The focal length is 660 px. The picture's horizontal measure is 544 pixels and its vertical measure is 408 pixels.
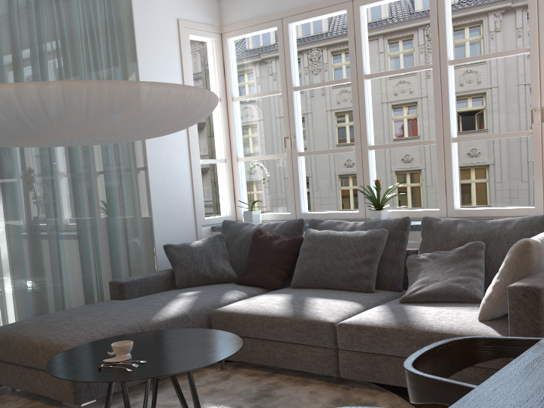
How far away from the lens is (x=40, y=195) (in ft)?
15.1

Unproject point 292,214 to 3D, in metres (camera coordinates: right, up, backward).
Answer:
(0.18, -0.09, -5.61)

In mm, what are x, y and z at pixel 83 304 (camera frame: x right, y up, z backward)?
(-1350, -725, -4813)

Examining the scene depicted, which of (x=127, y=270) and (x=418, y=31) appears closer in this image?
(x=127, y=270)

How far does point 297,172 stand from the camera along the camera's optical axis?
554 cm

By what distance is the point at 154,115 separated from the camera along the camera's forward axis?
121 inches

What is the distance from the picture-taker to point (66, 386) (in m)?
3.47

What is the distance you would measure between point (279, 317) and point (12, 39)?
2535 millimetres

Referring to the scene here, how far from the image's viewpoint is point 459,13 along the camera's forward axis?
5959 cm

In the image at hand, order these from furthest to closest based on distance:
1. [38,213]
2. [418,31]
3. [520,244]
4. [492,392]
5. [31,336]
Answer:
1. [418,31]
2. [38,213]
3. [31,336]
4. [520,244]
5. [492,392]

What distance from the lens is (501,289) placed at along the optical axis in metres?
3.11

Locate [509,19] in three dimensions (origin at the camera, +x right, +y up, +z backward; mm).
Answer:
(20320, 15810, -56917)

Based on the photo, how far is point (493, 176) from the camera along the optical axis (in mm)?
58401

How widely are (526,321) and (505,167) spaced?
5833 centimetres

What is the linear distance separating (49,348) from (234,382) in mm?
1049

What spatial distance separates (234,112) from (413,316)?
22.1 metres

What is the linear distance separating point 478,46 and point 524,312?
6024 cm

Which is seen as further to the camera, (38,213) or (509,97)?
(509,97)

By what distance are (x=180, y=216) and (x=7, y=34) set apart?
186cm

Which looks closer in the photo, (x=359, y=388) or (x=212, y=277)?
(x=359, y=388)

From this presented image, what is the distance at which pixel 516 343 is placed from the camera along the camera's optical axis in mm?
1949

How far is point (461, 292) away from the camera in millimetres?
3554

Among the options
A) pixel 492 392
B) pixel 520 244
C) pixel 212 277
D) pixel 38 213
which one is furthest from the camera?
pixel 212 277
